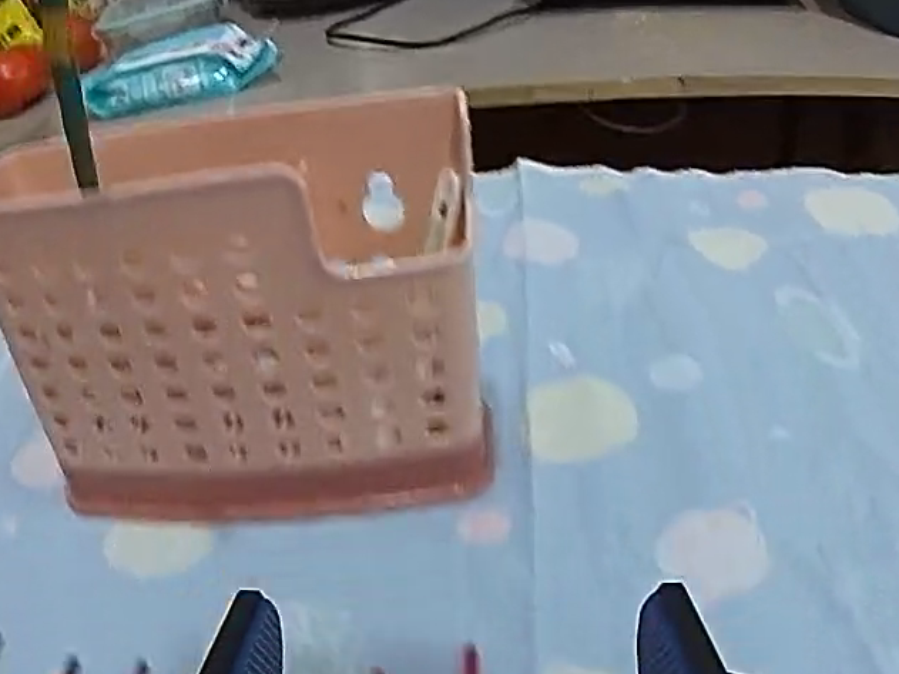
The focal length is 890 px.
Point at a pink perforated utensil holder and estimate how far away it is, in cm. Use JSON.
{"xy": [235, 332], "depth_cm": 30.0}
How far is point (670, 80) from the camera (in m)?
0.64
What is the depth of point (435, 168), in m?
0.33
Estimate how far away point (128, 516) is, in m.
0.35
